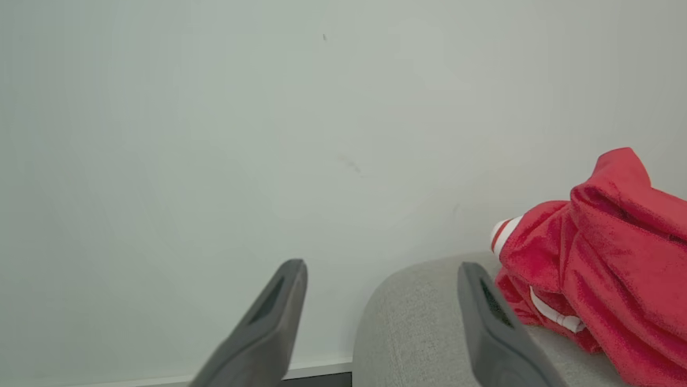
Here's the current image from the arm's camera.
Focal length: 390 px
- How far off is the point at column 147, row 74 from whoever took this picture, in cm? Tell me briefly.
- Roughly 52.3 centimeters from the viewpoint.
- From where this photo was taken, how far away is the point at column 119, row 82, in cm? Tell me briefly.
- 52.5 centimeters or so.
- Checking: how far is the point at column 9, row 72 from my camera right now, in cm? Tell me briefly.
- Around 51.7 centimeters.
